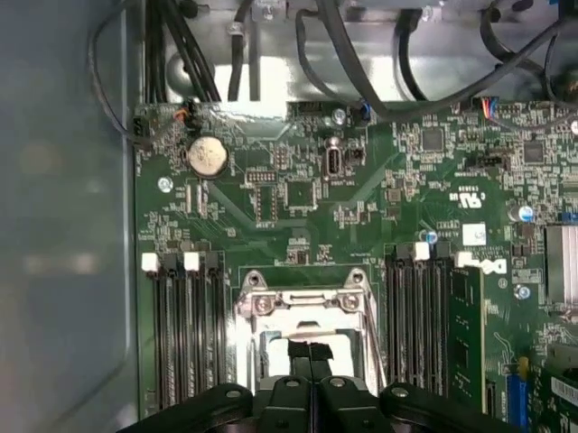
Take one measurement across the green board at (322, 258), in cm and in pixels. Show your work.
True span ≈ 22.6 cm
Edge pixels: (137, 253), (543, 265)
Span in the image = √((543 - 137)² + (265 - 253)²) = 406 px
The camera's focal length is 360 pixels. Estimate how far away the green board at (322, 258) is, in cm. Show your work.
Depth = focal length × true span / span in the image = 360 × 22.6 / 406 = 20.0 cm
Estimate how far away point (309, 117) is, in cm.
19.7
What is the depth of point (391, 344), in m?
0.193
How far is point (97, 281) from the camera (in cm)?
15.5
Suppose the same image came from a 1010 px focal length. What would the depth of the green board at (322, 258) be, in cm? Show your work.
Depth = focal length × true span / span in the image = 1010 × 22.6 / 406 = 56.2 cm
